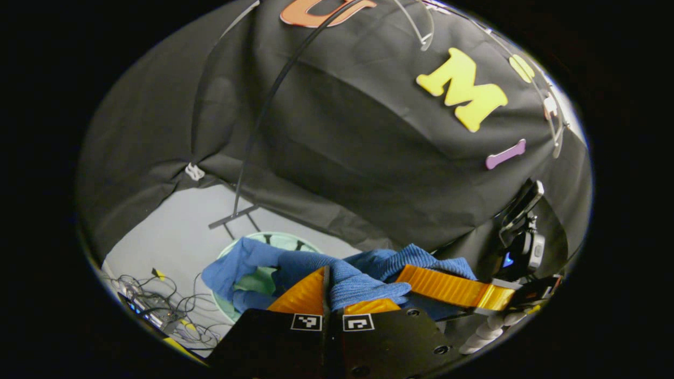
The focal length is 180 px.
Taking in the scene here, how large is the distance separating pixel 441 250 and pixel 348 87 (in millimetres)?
1000

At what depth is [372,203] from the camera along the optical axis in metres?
0.842

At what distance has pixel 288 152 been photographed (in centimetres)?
70.9

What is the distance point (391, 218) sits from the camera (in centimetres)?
86.3

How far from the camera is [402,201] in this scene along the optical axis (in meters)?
0.783

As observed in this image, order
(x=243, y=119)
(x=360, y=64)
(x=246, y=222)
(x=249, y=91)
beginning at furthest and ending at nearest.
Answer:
(x=246, y=222) → (x=243, y=119) → (x=249, y=91) → (x=360, y=64)

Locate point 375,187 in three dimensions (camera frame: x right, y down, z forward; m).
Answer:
(0.178, -0.010, 0.775)

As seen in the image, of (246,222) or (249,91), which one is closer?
(249,91)

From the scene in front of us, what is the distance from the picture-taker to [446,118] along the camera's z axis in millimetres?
487

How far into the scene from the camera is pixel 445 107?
0.461 m

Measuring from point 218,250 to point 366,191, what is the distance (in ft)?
2.516

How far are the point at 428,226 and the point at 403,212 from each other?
0.583 feet

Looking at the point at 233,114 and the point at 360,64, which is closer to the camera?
the point at 360,64

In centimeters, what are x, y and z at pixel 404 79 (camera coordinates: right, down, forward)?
(22.1, -40.9, 42.5)

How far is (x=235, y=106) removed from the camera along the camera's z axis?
53.5 centimetres

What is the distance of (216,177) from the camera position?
762 millimetres

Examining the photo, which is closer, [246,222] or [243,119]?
[243,119]

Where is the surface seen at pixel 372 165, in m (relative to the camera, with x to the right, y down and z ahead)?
(0.146, -0.113, 0.699)

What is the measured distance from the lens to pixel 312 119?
0.584 metres

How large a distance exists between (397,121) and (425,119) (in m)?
0.105

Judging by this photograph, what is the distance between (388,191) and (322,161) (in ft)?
1.097

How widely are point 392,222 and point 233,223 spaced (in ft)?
2.712

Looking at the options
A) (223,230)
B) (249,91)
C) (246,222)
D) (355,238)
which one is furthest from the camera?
(355,238)
